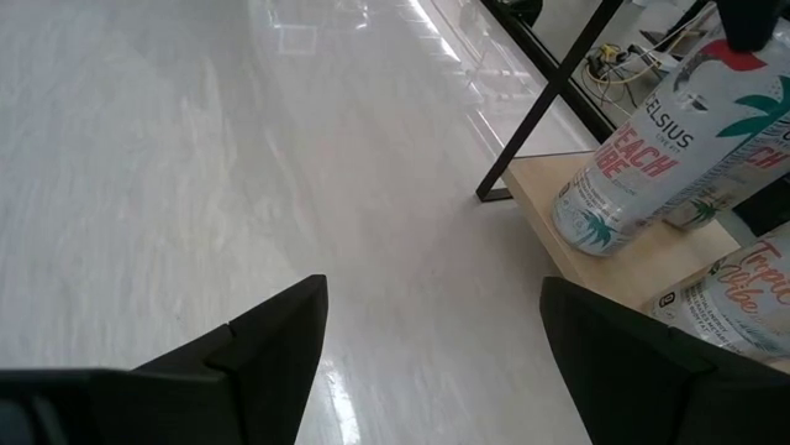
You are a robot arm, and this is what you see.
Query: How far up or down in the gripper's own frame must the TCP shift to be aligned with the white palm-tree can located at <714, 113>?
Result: up 38 mm
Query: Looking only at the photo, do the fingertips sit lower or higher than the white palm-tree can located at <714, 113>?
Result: lower
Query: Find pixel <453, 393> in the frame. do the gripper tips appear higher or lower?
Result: higher
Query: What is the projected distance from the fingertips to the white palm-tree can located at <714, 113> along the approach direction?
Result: about 111 mm
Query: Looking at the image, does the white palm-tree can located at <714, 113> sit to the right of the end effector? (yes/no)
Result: yes
